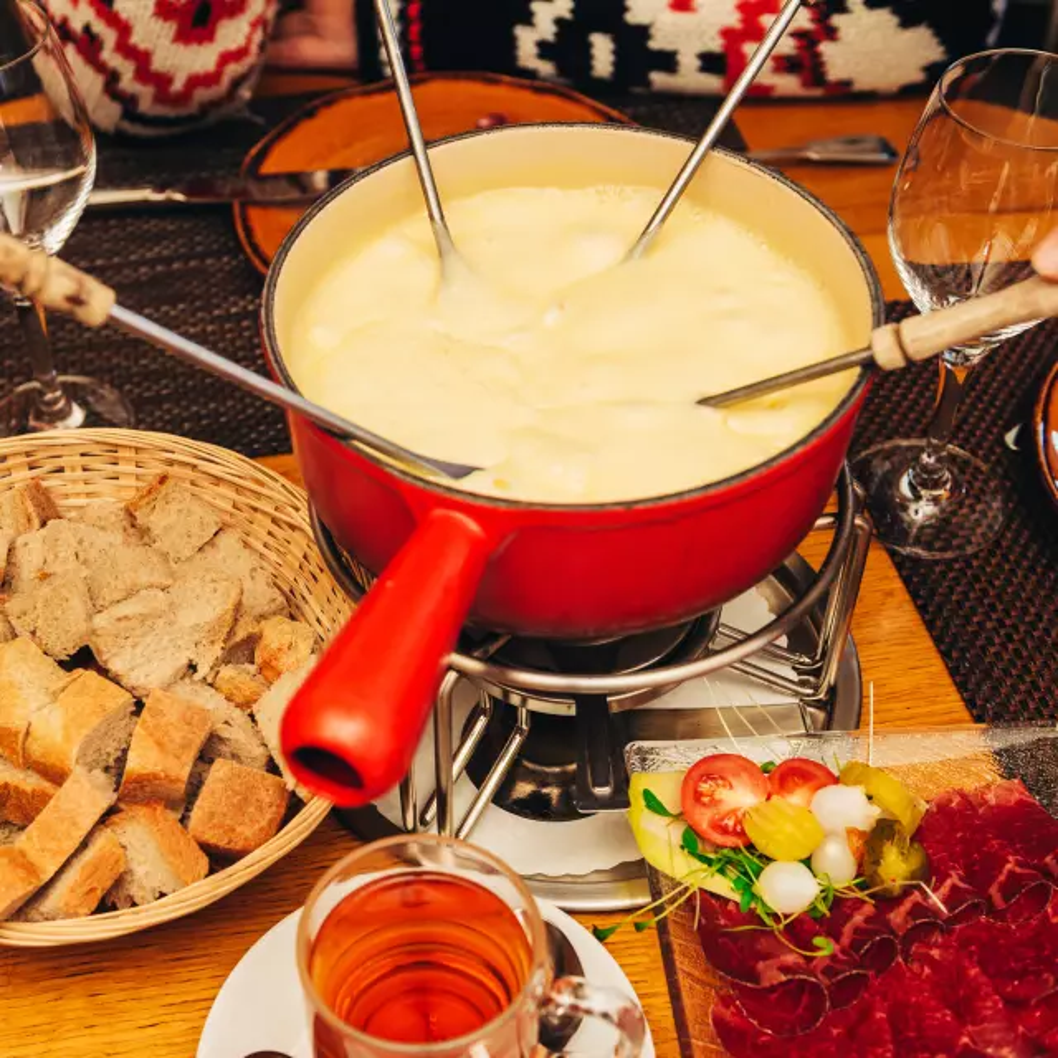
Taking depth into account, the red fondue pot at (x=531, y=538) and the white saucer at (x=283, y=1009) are 7.3 inches apart.
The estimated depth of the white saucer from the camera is 27.8 inches.
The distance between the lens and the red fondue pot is 25.9 inches.
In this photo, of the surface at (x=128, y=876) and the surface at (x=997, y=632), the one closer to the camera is the surface at (x=128, y=876).
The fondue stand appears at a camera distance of 30.7 inches.
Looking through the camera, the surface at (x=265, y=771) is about 30.5 inches away.
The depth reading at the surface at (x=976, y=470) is 38.2 inches.
